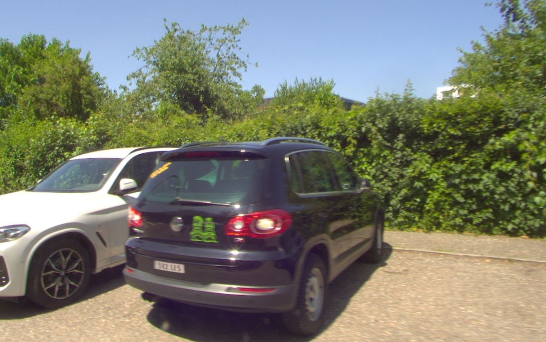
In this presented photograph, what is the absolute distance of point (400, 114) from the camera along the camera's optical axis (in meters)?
7.68

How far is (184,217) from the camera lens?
323cm

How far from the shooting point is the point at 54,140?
40.2 feet

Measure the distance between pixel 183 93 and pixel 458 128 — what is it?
12121 mm

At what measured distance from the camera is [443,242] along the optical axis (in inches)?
268

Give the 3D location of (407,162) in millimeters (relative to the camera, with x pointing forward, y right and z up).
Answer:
(7879, 2430, 151)

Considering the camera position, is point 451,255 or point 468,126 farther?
point 468,126

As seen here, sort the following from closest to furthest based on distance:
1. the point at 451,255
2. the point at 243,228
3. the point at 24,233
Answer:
the point at 243,228, the point at 24,233, the point at 451,255

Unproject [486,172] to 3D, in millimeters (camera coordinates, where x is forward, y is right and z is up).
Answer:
(7266, 3497, -39)

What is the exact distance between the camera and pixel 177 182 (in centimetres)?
384

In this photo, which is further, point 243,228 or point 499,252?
point 499,252

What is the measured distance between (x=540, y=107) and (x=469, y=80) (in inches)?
136

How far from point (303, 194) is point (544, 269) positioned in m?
3.87

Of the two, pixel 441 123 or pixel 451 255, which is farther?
pixel 441 123

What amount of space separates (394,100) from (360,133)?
1.66 metres

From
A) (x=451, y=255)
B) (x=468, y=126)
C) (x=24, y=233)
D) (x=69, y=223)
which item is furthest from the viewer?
(x=468, y=126)

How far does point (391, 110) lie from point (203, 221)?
558cm

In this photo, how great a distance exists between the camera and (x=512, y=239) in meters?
7.07

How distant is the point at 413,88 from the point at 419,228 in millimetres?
2487

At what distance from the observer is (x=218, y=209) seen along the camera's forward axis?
10.1 ft

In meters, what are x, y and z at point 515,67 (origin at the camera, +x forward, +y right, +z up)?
(8.88, 4.80, 1.99)

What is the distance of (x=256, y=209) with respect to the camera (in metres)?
3.06

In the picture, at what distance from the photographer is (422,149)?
7.79m
